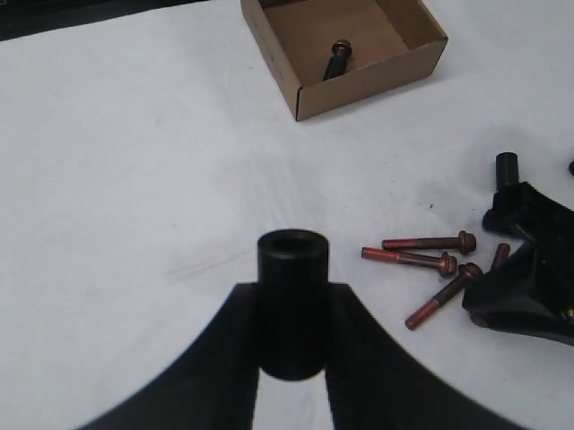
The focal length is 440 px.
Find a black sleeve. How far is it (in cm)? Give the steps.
Pixel: (293, 300)
Endpoints: (287, 380), (298, 230)
Size in the image = sqrt((298 - 287)^2 + (380 - 230)^2) = 150 px
Real size ≈ 3.7 cm
Depth = focal length * real size / size in the image = 440 * 3.7 / 150 = 10.9 cm
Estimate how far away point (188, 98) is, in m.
0.416
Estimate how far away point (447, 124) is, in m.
0.411
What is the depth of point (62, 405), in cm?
30.6
